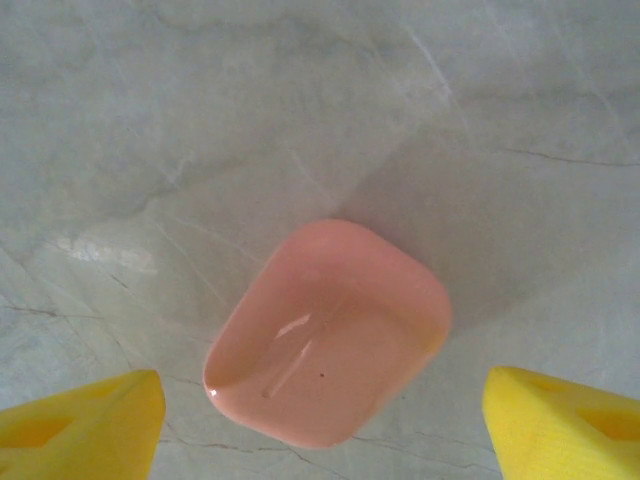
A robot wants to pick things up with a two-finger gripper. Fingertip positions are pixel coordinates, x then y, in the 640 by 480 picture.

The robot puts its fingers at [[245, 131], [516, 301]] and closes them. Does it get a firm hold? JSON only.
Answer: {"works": false, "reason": "slips"}

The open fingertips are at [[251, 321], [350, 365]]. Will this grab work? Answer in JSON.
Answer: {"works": false, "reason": "too_narrow"}

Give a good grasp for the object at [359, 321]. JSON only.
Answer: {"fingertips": [[203, 262], [419, 375]]}

